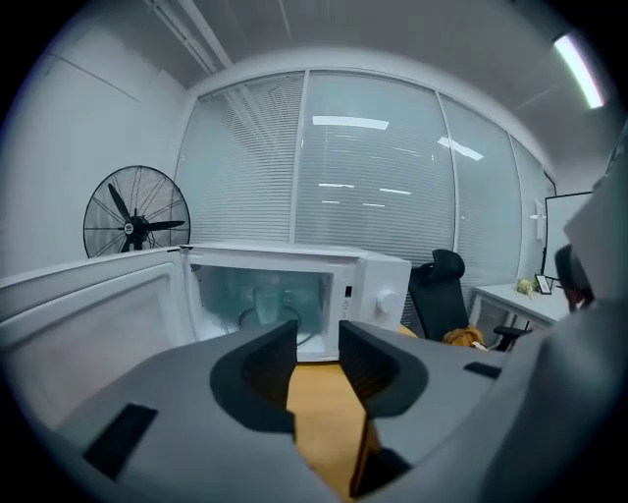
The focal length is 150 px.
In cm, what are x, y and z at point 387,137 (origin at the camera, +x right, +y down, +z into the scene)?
(45.9, -74.0, 76.7)

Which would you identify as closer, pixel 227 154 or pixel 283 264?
pixel 283 264

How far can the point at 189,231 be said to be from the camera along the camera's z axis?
77.8cm

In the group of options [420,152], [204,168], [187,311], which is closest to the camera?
[187,311]

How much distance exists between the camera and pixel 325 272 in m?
0.261

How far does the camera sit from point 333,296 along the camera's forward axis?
0.883 ft

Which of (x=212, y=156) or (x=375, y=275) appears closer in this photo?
(x=375, y=275)

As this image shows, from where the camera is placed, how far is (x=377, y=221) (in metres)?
0.828

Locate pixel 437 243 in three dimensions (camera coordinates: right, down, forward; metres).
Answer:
(0.785, -0.051, 0.806)

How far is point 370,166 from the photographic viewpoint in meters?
0.799

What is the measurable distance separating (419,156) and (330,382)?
121.8 cm

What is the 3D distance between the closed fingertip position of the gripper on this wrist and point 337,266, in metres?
0.157

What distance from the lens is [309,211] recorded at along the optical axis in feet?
2.803

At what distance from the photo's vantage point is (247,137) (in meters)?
0.830

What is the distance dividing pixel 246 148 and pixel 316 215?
0.682 meters

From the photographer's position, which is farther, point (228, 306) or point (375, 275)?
point (228, 306)

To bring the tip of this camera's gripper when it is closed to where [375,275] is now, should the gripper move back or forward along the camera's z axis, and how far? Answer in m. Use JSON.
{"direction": "forward", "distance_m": 0.128}

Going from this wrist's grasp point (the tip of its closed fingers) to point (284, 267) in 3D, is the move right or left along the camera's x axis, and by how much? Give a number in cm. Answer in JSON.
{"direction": "left", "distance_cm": 6.4}

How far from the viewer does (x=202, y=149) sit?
853 millimetres

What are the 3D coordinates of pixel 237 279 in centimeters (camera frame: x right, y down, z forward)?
(-28.2, 10.3, 49.3)

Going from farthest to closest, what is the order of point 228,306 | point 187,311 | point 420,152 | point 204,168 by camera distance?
1. point 204,168
2. point 420,152
3. point 228,306
4. point 187,311

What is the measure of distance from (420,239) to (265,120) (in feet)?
4.316

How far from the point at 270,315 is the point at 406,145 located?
1182 mm

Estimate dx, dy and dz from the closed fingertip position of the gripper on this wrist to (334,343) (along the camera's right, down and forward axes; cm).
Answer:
(2.9, 13.9, 16.7)

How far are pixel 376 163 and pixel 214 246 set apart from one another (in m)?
0.941

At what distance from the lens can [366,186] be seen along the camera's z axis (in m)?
0.813

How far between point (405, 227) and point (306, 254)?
808mm
